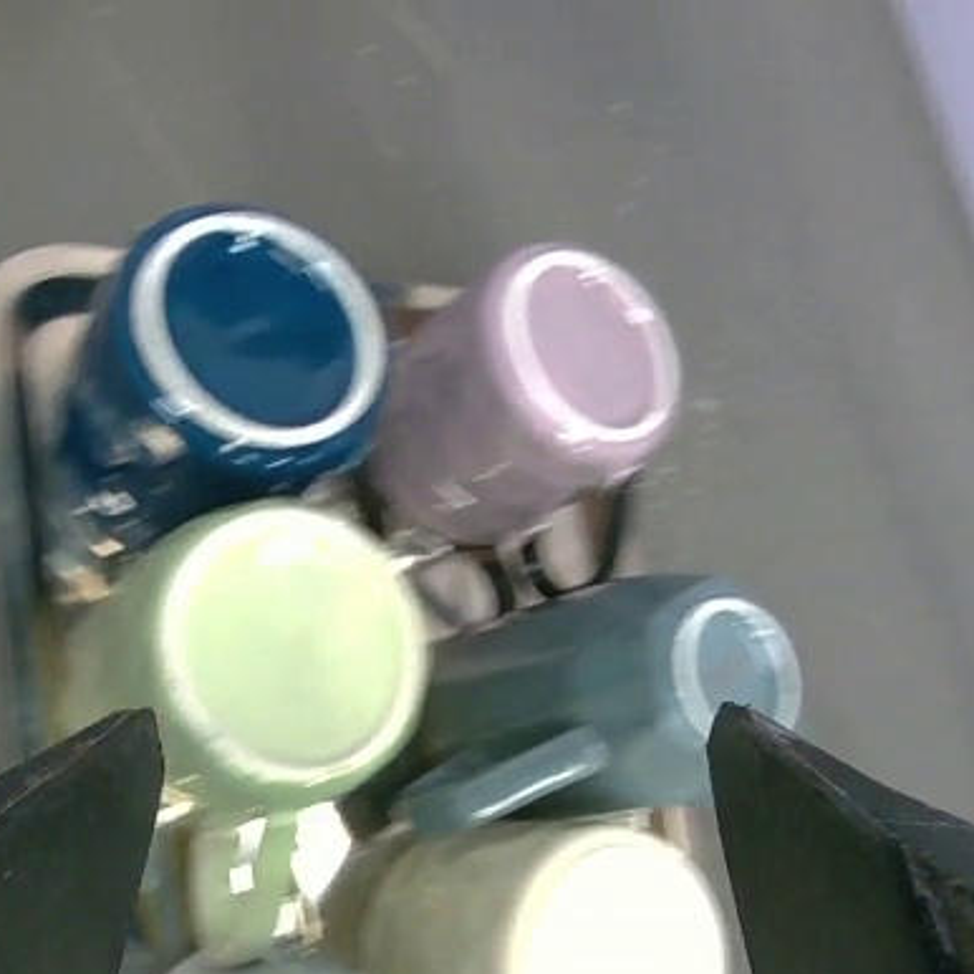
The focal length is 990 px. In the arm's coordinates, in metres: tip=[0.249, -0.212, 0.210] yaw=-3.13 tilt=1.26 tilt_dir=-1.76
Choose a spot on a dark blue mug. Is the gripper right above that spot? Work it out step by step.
Dark blue mug: pixel (235, 352)
Going straight down, the gripper lands at: (117, 841)
Gap right in the picture: about -0.004 m
Gap up in the picture: about 0.122 m
Picture right, in the arm's axes = (cos(yaw), sin(yaw)) = (cos(-3.13), sin(-3.13)) = (-1.000, -0.012)
Picture up, in the arm's axes = (-sin(yaw), cos(yaw)) = (0.012, -1.000)
Move = gap right * picture right + gap up * picture up = -0.004 * (-1.000, -0.012) + 0.122 * (0.012, -1.000) = (0.005, -0.122) m
New position = tip + move = (0.249, -0.212) + (0.005, -0.122) = (0.254, -0.334) m
Distance to move = sqrt(0.005^2 + (-0.122)^2) = 0.122 m
Lined up (within 0.02 m)? 0.122 >= 0.02, so no
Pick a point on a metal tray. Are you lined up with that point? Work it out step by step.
Metal tray: pixel (26, 304)
Going straight down, the gripper lands at: (117, 841)
Gap right in the picture: about -0.051 m
Gap up in the picture: about 0.168 m
Picture right, in the arm's axes = (cos(yaw), sin(yaw)) = (cos(-3.13), sin(-3.13)) = (-1.000, -0.012)
Picture up, in the arm's axes = (-sin(yaw), cos(yaw)) = (0.012, -1.000)
Move = gap right * picture right + gap up * picture up = -0.051 * (-1.000, -0.012) + 0.168 * (0.012, -1.000) = (0.053, -0.167) m
New position = tip + move = (0.249, -0.212) + (0.053, -0.167) = (0.302, -0.379) m
Distance to move = sqrt(0.053^2 + (-0.167)^2) = 0.175 m
Lined up (within 0.02 m)? 0.175 >= 0.02, so no
